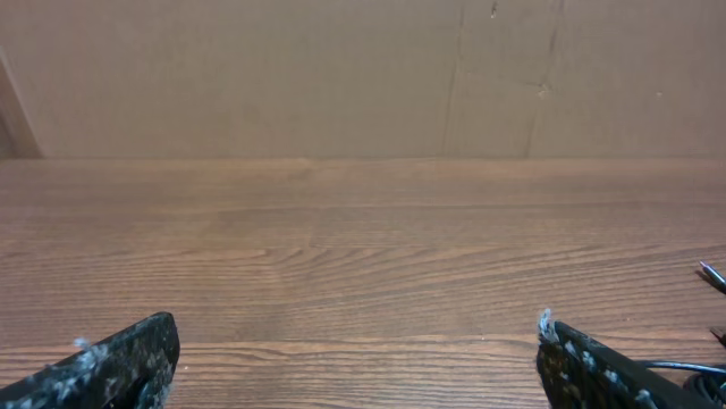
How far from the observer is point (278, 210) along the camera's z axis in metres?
0.466

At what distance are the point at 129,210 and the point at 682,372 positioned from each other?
0.579 m

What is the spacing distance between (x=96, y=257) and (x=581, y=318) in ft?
1.559

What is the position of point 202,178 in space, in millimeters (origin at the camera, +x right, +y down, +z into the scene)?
(-237, -38, 540)

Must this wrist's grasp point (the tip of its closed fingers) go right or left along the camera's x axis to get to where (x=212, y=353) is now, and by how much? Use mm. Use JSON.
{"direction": "left", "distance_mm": 116}

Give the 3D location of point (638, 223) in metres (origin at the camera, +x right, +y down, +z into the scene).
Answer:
(0.340, 0.023, 0.453)

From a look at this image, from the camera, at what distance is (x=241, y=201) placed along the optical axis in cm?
48.5

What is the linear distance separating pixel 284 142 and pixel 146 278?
313 millimetres

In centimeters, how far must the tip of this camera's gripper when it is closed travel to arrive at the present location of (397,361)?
20.5

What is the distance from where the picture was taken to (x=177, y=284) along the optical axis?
35.0cm

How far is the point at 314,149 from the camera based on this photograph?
0.610m

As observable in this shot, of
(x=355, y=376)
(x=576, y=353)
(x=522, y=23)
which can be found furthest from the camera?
(x=522, y=23)

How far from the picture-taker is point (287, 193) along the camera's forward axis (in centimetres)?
50.5

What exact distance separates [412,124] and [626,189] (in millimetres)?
329

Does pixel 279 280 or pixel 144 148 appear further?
pixel 144 148

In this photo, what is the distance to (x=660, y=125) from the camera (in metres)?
0.615

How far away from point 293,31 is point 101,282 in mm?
396

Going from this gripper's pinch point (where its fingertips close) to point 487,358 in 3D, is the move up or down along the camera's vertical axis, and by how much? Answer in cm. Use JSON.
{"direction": "down", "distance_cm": 8.5}

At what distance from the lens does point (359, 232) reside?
428 millimetres

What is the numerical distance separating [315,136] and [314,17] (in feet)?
0.573

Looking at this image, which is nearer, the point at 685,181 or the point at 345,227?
the point at 345,227

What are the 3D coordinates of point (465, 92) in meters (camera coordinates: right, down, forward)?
(0.159, -0.176, 0.577)

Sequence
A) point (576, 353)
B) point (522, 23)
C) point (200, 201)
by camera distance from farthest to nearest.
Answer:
point (522, 23) → point (200, 201) → point (576, 353)

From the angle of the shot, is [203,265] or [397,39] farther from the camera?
[397,39]

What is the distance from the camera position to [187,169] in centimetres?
56.6

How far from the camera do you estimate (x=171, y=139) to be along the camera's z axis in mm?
593

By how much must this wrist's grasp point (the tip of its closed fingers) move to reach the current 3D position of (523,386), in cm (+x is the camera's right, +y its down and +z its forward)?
(11.5, 9.7, 16.8)
